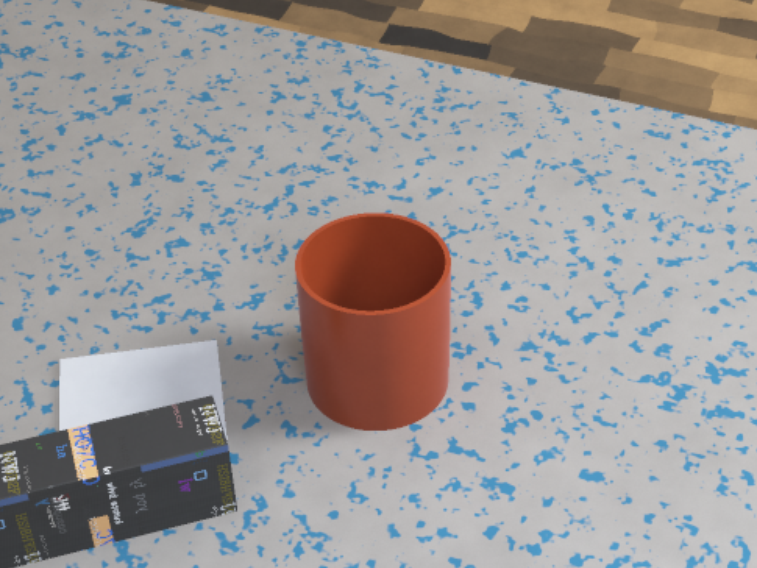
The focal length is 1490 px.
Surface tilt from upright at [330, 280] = 0 degrees
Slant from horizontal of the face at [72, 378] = 0 degrees
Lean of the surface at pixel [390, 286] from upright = 1 degree
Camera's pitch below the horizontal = 42 degrees
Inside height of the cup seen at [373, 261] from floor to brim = 96 mm
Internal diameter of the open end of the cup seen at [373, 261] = 85 mm
